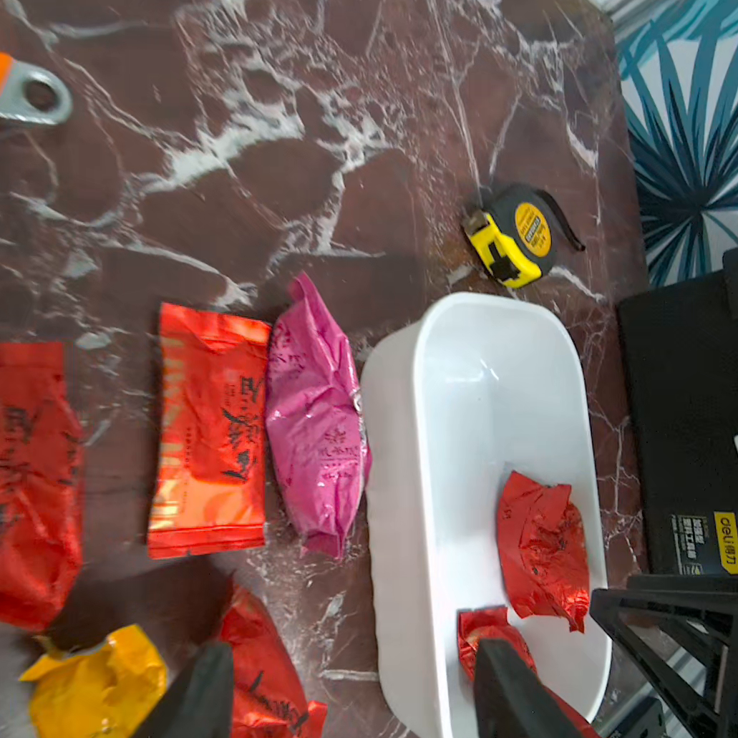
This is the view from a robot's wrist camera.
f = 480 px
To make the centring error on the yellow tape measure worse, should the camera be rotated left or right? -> Left
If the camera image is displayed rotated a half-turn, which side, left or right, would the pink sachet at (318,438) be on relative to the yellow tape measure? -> Right
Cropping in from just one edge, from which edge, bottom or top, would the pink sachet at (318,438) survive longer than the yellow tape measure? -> Top
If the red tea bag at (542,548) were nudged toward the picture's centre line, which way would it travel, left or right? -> Left
